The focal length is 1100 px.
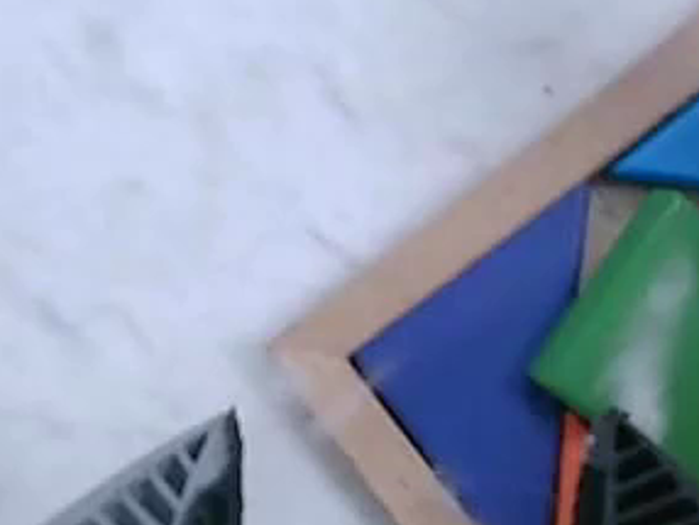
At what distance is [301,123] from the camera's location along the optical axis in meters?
0.193

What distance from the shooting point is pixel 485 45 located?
0.193 metres

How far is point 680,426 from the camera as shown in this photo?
0.180 m

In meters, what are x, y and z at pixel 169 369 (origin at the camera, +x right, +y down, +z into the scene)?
(-0.031, 0.019, 0.192)

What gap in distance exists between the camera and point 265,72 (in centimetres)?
19.4

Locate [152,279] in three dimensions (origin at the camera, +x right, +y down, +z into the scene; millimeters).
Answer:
(-35, 3, 192)

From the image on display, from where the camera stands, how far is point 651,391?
17.9cm

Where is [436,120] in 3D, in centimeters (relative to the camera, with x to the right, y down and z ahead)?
(1.5, -2.5, 19.3)

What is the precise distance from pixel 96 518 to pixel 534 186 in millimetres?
104

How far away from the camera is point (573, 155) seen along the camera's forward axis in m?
0.185

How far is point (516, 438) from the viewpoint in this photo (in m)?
0.184

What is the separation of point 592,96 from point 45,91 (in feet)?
0.312

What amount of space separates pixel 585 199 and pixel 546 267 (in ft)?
0.044

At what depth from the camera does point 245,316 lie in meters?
0.192

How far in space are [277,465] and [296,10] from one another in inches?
3.14

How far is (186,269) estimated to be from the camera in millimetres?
192

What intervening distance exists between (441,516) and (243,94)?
0.264ft

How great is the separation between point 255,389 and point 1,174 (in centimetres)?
5.9
